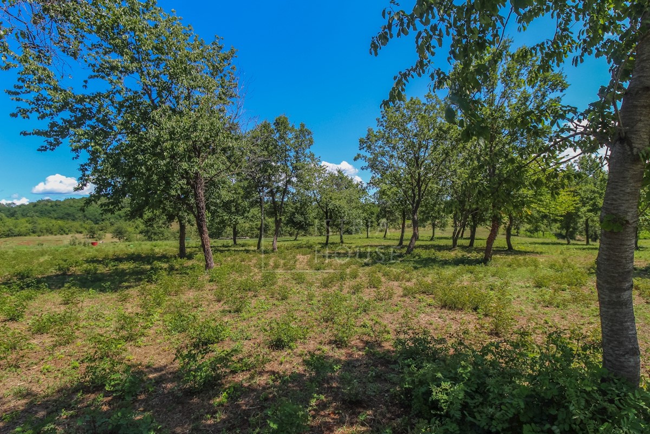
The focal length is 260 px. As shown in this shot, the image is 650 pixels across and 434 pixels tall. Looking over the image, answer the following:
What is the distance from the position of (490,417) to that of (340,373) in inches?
104

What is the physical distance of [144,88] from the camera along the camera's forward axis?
499 inches

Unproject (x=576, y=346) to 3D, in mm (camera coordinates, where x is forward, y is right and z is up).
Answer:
(5262, 5088, -2629)

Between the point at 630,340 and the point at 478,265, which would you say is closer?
the point at 630,340

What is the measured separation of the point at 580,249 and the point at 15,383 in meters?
36.3

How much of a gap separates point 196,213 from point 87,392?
11.4 metres

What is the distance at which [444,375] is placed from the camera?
3832 millimetres

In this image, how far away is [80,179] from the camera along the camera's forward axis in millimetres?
12227

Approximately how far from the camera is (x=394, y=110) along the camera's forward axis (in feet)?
65.4

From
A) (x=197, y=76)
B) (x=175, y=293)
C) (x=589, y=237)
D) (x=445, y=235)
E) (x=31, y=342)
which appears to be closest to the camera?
(x=31, y=342)

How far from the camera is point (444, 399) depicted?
3.35 meters

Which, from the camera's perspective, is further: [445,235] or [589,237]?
[445,235]

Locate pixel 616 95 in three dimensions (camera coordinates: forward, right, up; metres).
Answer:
(3.13, 3.52, 1.46)

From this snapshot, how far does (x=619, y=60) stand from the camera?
3.50m

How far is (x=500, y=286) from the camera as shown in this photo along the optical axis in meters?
10.8

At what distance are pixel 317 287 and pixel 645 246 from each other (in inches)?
1534

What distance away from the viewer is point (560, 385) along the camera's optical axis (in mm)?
3078

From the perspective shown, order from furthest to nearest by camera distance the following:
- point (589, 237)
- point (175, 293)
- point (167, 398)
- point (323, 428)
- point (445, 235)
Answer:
1. point (445, 235)
2. point (589, 237)
3. point (175, 293)
4. point (167, 398)
5. point (323, 428)

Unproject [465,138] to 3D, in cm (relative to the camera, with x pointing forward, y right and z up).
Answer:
(274, 148, 83)

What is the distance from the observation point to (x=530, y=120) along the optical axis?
358 centimetres

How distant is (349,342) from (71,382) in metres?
5.56

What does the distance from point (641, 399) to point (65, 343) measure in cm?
1047
